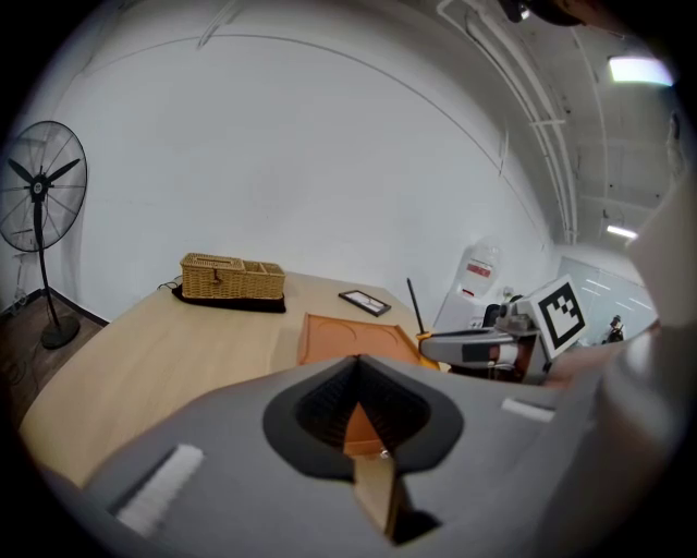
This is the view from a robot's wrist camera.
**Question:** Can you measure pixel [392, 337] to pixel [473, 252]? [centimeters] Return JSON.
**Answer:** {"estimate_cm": 124.7}

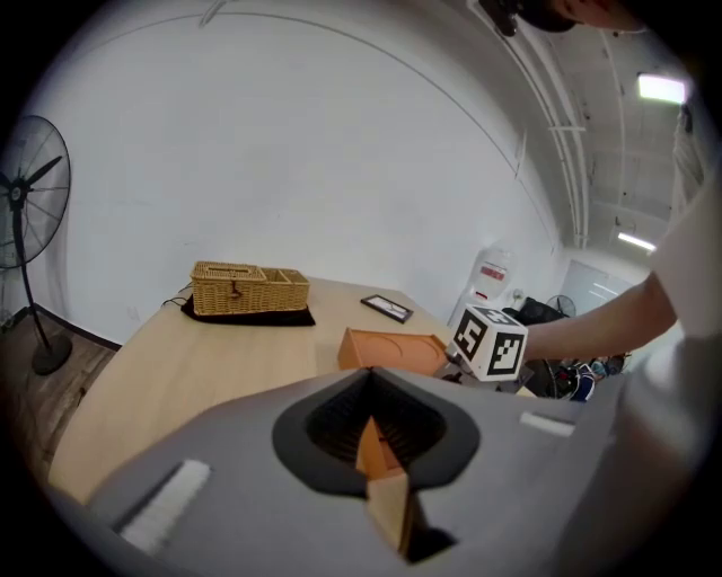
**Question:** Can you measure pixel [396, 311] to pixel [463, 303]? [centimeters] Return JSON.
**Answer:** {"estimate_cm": 97.0}

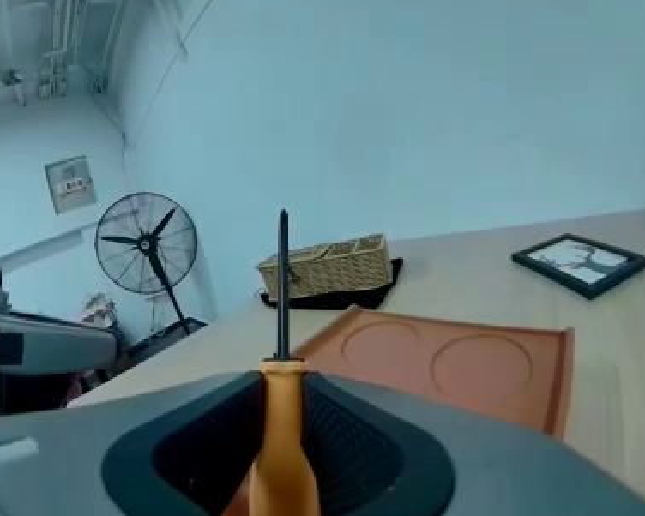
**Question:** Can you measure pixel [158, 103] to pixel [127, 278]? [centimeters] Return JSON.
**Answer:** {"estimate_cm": 138.8}

